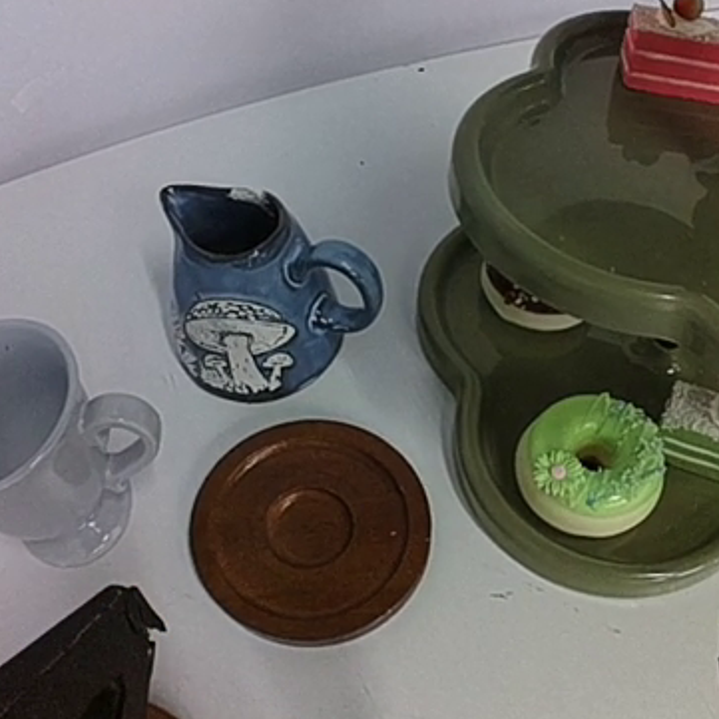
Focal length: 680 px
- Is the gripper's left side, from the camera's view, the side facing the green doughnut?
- no
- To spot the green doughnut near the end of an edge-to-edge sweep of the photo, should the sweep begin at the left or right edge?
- left
